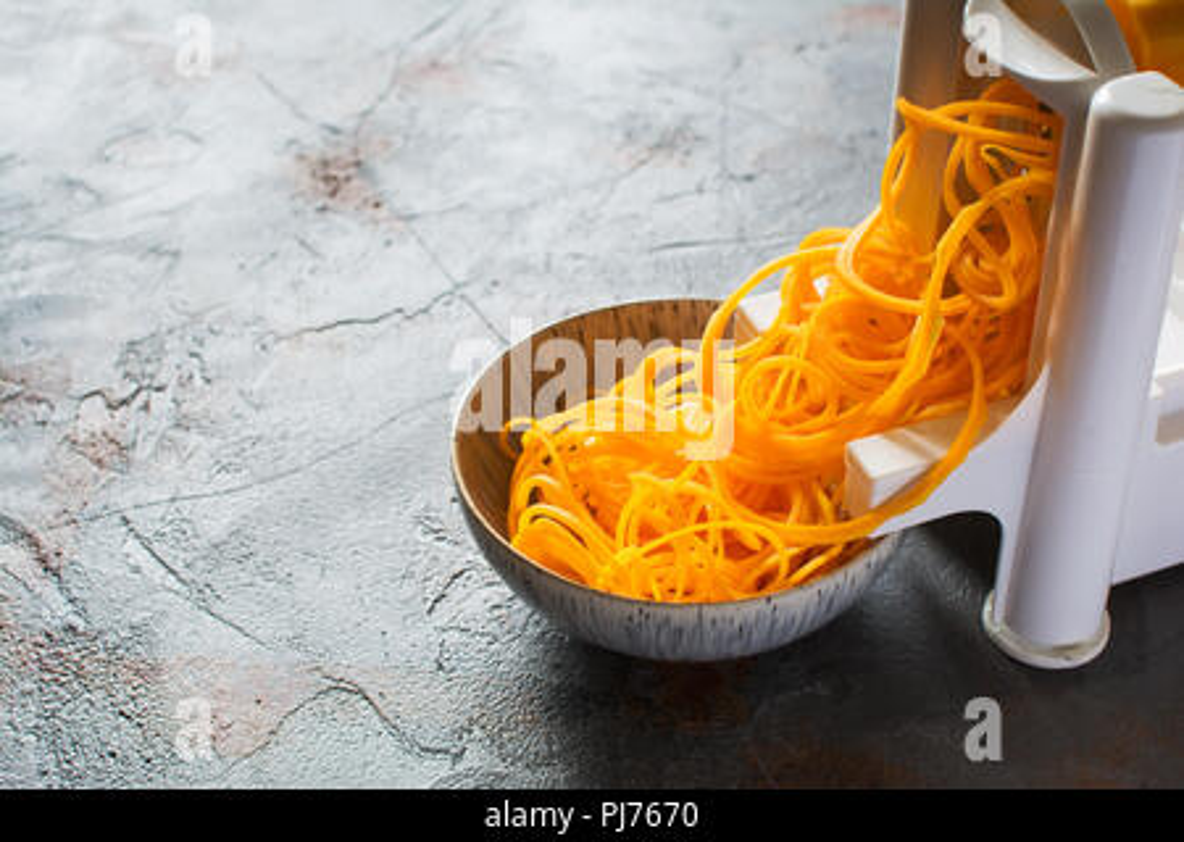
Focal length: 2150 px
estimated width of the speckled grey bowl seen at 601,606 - 14.0 cm.
